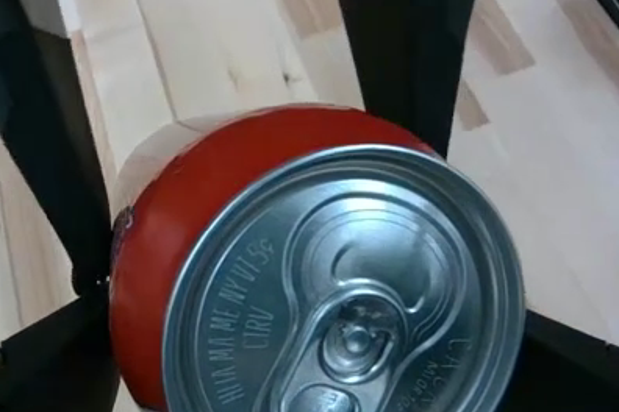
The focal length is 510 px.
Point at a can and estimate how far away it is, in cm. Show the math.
Position in the image: (319, 305)
Endpoints: (110, 299), (524, 299)
Size in the image = 524 - 110 = 414 px
Physical size ≈ 6.4 cm
Depth = focal length * physical size / size in the image = 510 * 6.4 / 414 = 7.9 cm
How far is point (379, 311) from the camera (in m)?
0.074
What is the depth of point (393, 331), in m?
0.075
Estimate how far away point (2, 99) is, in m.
0.081
